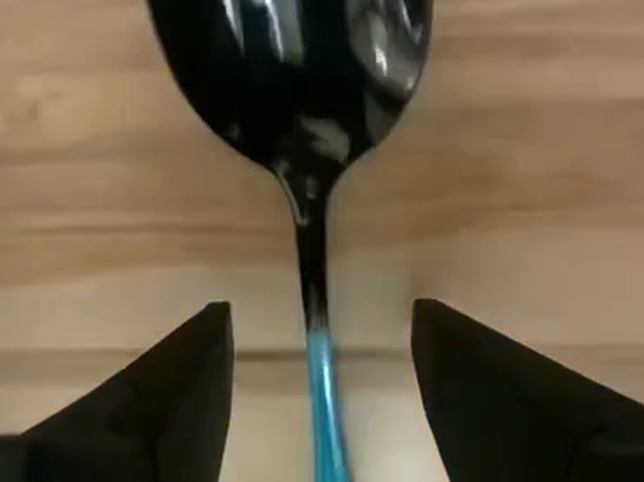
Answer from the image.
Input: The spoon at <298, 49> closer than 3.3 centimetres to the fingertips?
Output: No
